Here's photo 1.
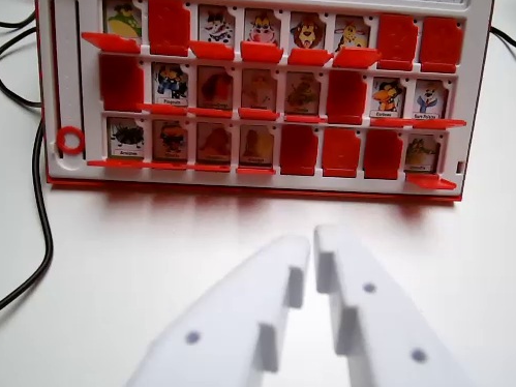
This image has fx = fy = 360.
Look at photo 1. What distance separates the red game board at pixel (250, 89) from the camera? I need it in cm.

Close to 26cm.

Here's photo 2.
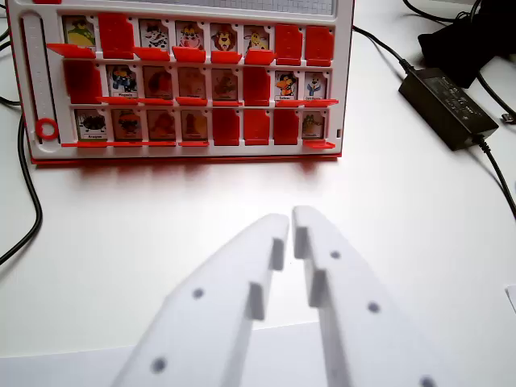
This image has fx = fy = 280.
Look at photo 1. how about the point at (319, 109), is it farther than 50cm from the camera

No

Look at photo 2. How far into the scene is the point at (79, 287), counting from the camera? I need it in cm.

Its depth is about 21cm.

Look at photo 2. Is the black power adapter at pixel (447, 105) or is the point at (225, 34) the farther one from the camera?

The black power adapter at pixel (447, 105).

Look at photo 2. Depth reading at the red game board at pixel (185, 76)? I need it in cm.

The depth is 27cm.

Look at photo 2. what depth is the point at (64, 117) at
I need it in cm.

Somewhere near 25cm.

